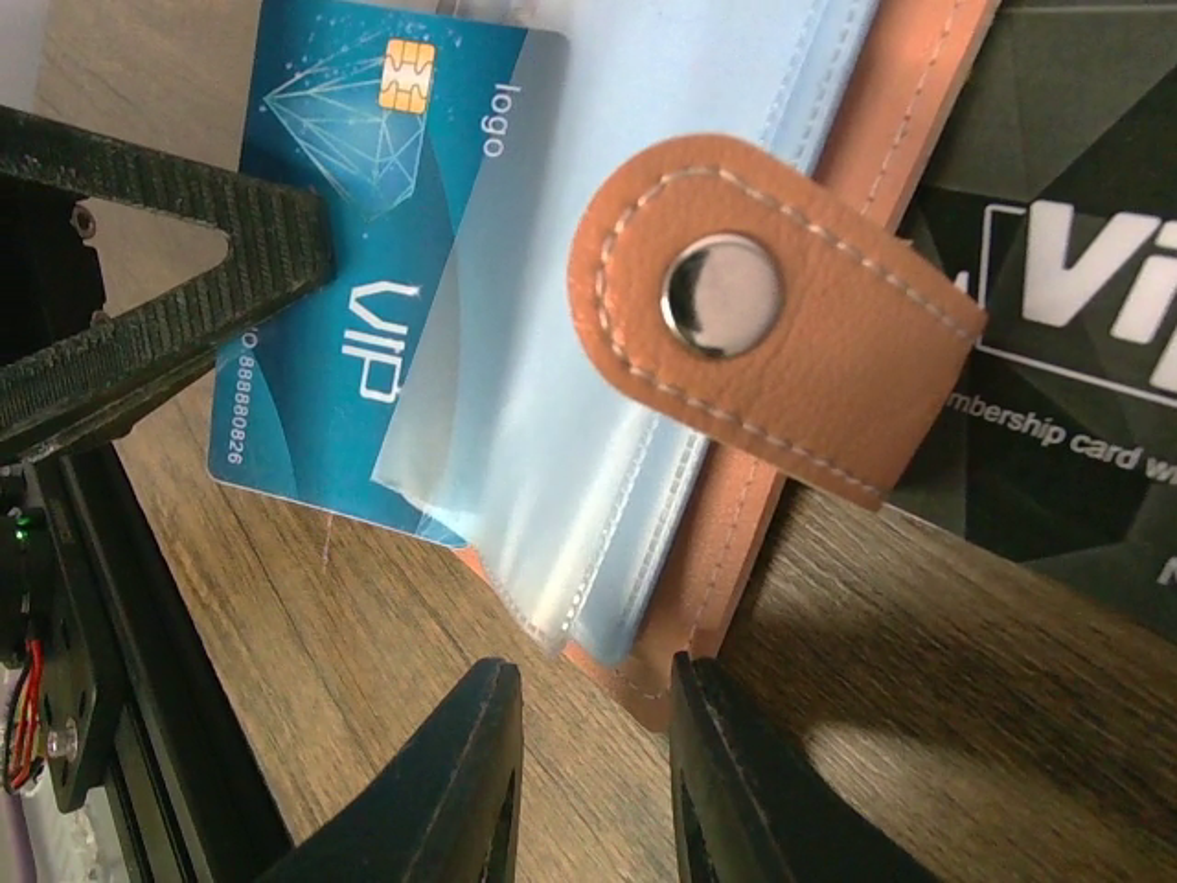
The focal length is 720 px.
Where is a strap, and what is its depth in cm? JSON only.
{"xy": [835, 396], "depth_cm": 6.3}
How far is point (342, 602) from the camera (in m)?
0.162
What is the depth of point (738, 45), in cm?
8.5
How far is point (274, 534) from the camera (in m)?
0.186
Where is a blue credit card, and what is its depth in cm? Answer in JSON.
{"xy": [387, 111], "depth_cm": 11.5}
